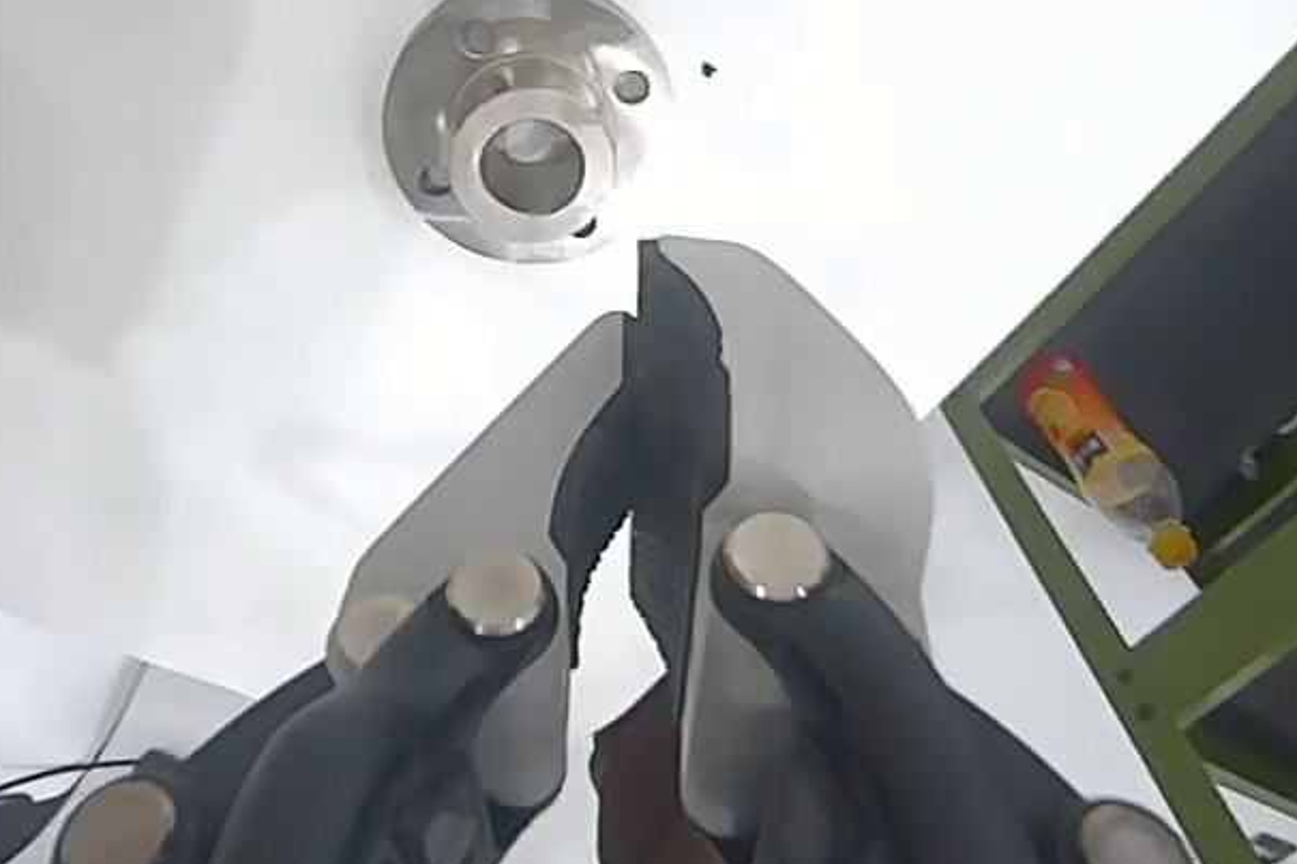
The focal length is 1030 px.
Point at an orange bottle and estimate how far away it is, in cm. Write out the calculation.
Position in the image: (1113, 462)
Edge pixels: (1028, 367), (1189, 563)
Size in the image = √((1189 − 1028)² + (563 − 367)²) = 254 px
Physical size ≈ 21.3 cm
Depth = focal length × physical size ÷ size in the image = 1030 × 21.3 ÷ 254 = 86.4 cm
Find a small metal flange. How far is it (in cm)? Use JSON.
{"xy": [522, 118], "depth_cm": 17.6}
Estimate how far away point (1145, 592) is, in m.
1.182
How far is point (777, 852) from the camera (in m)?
0.086
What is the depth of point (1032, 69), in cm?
20.3
